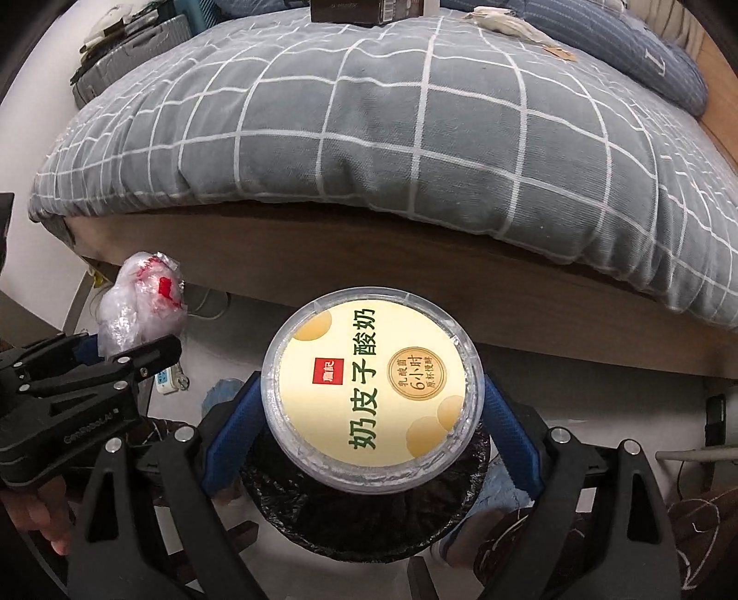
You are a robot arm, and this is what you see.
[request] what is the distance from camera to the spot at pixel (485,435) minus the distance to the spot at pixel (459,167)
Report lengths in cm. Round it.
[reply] approximately 15cm
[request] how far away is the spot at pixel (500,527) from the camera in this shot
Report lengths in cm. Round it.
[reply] approximately 32cm
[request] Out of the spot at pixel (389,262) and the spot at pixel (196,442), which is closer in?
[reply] the spot at pixel (196,442)
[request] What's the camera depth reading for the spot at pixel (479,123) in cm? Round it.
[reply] approximately 11cm
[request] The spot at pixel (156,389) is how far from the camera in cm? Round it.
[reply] approximately 54cm
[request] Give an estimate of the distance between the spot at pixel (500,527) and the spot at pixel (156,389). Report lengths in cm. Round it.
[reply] approximately 81cm
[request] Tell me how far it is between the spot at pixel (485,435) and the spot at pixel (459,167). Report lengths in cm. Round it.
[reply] approximately 27cm
